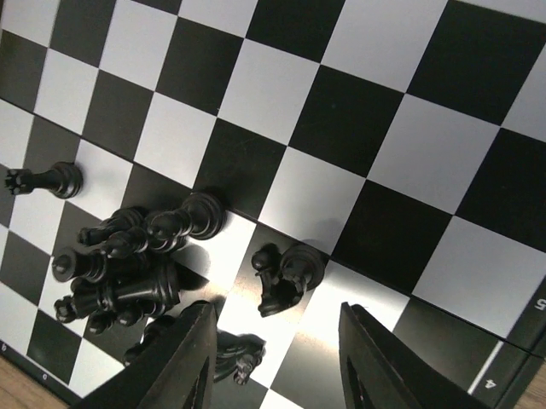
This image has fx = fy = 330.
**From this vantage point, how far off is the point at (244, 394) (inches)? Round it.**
6 inches

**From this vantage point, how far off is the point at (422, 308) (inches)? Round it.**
5 inches

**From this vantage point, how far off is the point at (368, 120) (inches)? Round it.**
5 inches

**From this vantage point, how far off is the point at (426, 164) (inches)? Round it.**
4 inches

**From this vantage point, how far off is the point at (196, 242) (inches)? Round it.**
6 inches

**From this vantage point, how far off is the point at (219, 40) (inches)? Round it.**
5 inches

